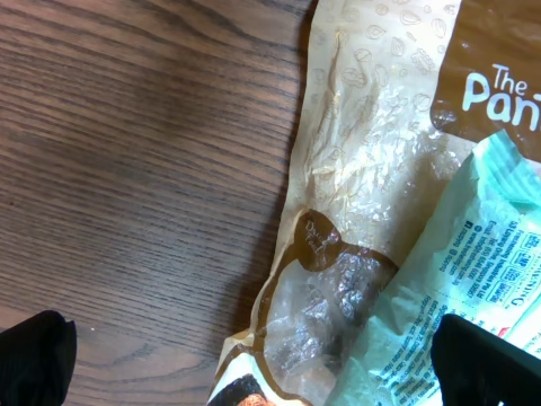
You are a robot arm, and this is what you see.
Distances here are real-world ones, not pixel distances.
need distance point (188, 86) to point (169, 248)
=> They're about 72 millimetres apart.
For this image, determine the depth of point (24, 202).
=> Estimated at 155 millimetres.
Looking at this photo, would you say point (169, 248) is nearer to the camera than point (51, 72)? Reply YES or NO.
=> NO.
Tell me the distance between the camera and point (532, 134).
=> About 121 millimetres.
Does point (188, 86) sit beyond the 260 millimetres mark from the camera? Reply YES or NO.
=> NO.
